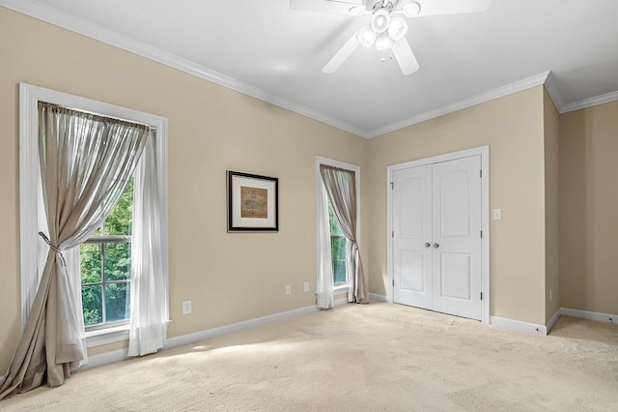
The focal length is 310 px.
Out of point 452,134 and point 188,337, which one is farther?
point 452,134

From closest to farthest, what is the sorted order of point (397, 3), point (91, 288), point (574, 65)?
point (397, 3) < point (91, 288) < point (574, 65)

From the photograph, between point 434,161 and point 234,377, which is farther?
point 434,161

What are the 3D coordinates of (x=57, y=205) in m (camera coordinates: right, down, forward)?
(-1.86, 0.00, 2.30)

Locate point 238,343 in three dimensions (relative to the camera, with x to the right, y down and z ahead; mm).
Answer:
(-674, 1306, 2961)

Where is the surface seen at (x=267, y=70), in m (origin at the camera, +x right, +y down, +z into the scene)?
(-0.42, -1.38, 3.17)

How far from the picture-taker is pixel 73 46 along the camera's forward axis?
2.42 meters

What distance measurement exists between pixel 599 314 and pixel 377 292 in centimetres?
268

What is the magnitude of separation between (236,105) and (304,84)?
0.80 meters

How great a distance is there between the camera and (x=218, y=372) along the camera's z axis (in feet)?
7.80

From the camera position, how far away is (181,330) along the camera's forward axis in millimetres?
2906

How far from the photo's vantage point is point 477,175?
3.81 metres

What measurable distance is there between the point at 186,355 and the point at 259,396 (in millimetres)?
954

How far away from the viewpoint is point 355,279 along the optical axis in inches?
182

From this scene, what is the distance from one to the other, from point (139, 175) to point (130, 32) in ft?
3.83

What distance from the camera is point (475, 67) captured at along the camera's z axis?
3.12 m

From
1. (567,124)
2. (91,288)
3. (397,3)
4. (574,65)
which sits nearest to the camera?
(397,3)

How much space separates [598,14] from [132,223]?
4035mm

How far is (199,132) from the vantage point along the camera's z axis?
3.12 metres

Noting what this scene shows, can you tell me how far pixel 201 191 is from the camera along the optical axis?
3.10 metres

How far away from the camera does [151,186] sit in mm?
2762

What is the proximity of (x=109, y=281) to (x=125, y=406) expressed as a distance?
1057mm

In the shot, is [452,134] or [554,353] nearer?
[554,353]
